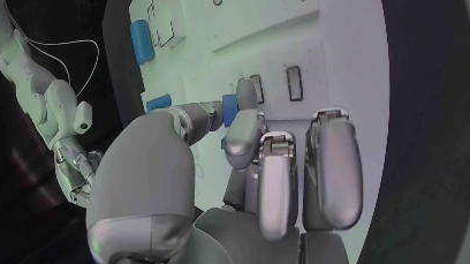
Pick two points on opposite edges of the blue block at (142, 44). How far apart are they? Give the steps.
Actual size ≈ 6.2 cm
Edges: (137, 21), (146, 62)
Size in the image = √((146 − 137)² + (62 − 21)²) = 42 px
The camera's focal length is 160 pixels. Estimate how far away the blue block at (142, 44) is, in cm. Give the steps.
Depth = focal length × actual size / size in the image = 160 × 6.2 / 42 = 23.6 cm
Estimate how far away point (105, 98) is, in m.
0.655
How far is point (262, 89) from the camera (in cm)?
14.2
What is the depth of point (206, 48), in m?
0.182
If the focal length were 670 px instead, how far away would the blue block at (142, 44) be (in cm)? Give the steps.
Depth = focal length × actual size / size in the image = 670 × 6.2 / 42 = 98.9 cm
